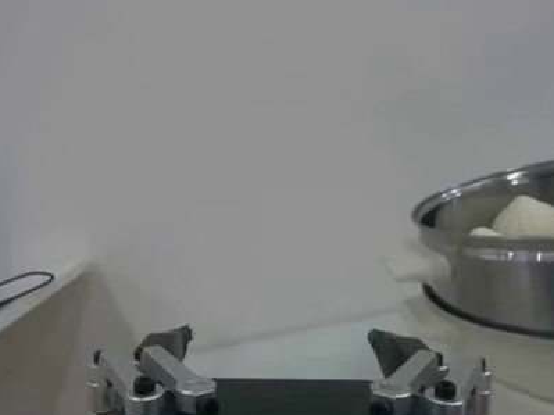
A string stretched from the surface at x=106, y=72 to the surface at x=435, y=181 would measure 0.550 m.
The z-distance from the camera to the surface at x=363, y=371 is 0.605 m.
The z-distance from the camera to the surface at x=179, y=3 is 0.709 m.
